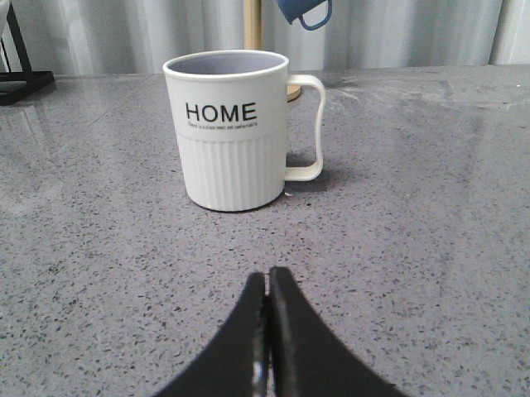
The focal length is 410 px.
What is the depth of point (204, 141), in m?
0.264
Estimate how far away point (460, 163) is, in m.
0.347
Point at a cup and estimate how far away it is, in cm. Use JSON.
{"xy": [231, 133], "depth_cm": 25.8}
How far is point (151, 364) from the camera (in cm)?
18.1
